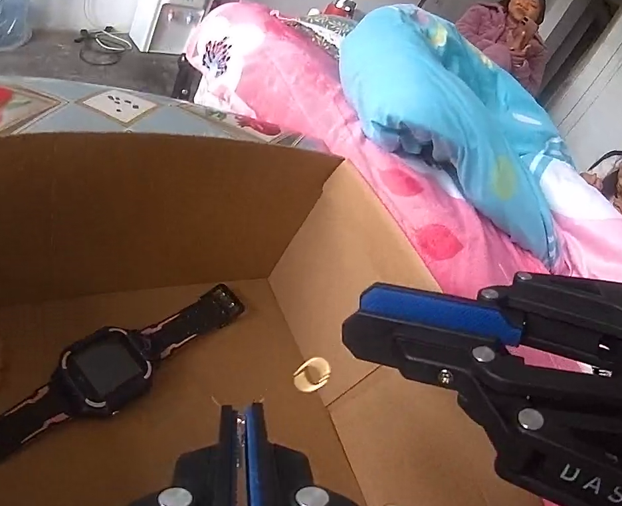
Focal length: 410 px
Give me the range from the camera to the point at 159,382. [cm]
20.4 cm

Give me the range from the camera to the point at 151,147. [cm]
16.4 cm

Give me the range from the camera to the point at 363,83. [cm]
45.4 cm

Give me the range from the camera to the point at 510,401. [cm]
9.5 cm

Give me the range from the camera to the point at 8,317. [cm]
17.8 cm

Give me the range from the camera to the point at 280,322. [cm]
27.7 cm

